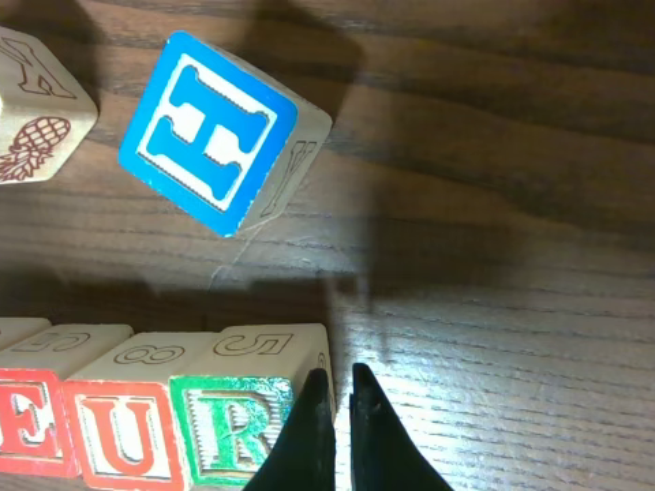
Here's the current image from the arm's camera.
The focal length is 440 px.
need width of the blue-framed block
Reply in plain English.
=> Probably around 3.0 cm.
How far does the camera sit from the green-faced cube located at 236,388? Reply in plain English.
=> Approximately 9.5 cm.
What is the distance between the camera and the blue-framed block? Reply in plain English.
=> About 8.8 cm.
